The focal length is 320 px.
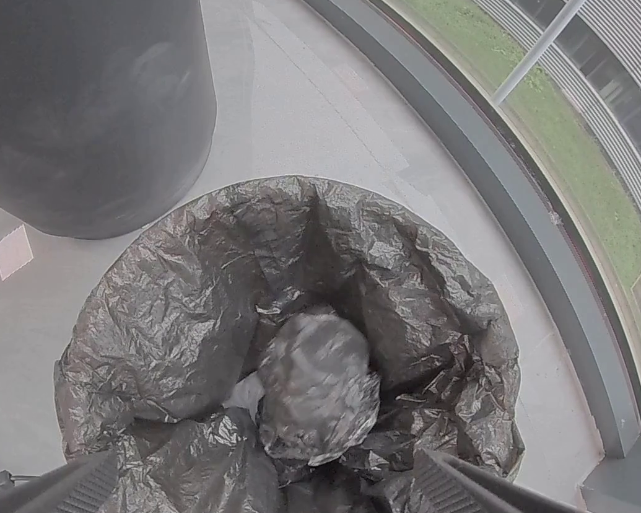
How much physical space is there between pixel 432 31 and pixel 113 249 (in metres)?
0.602

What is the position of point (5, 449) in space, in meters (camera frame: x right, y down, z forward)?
(-0.410, 0.251, 0.250)

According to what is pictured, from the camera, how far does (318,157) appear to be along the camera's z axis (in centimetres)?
44.9

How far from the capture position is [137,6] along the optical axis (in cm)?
16.0

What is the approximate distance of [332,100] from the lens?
0.485 meters

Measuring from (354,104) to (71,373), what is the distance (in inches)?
19.82

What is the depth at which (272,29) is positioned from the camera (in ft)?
1.704

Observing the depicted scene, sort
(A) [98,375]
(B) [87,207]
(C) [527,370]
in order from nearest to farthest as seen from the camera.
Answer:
(A) [98,375] < (B) [87,207] < (C) [527,370]

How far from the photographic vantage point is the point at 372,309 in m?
0.190

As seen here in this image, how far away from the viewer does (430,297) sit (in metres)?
0.169

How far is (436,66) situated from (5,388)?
2.635 feet

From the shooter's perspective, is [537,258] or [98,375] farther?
[537,258]

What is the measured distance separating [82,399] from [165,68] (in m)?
0.243

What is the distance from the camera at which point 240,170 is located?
42.4 centimetres

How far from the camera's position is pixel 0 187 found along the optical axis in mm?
187

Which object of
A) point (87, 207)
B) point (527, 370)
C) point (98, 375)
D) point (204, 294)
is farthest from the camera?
point (527, 370)

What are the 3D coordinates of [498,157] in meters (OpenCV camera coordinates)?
(0.268, -0.149, 0.457)

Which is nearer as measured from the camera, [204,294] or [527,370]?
[204,294]

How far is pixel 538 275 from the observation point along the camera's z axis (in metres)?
0.449

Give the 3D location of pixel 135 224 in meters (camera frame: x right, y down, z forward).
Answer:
(-0.216, -0.042, 0.342)

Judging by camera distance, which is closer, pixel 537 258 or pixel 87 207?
pixel 87 207

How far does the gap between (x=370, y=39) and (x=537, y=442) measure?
674 mm

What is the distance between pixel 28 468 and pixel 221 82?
62.9 centimetres
